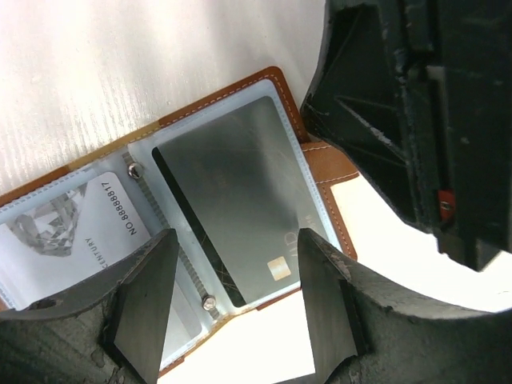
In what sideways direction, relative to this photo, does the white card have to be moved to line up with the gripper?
Right.

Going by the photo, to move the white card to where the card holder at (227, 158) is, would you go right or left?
Right.

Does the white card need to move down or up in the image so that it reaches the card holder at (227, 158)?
Up.

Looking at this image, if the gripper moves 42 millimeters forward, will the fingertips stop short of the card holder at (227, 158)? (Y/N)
N.

